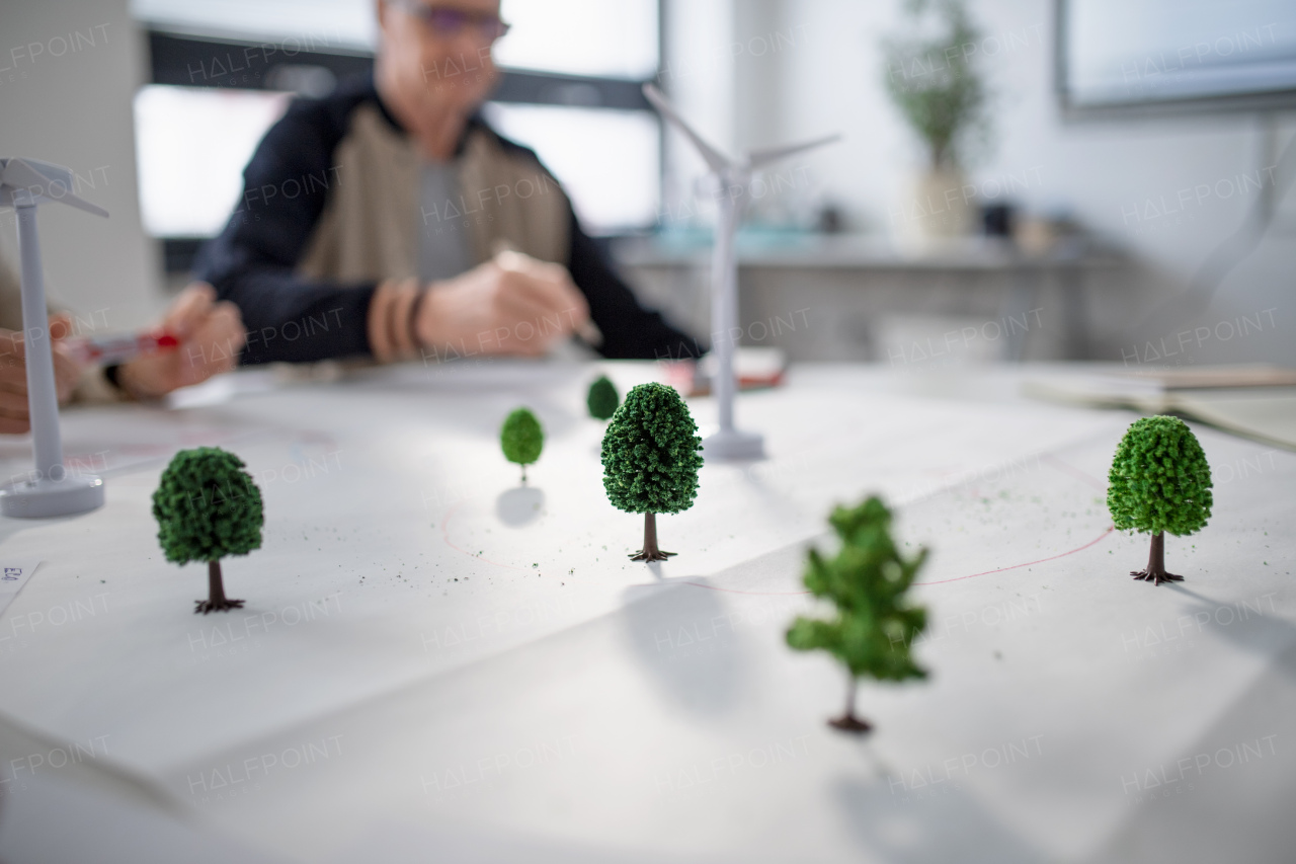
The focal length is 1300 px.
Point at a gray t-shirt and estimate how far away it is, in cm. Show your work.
Pixel: (440, 223)
Edge pixels: (439, 162), (443, 278)
Span in pixels = sqrt((443 - 439)^2 + (278 - 162)^2) = 116 px
Actual span ≈ 14.5 cm
Depth = focal length * actual span / span in pixels = 1300 * 14.5 / 116 = 162.5 cm
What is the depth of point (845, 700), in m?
0.597
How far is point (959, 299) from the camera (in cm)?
225.5
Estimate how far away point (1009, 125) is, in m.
2.394
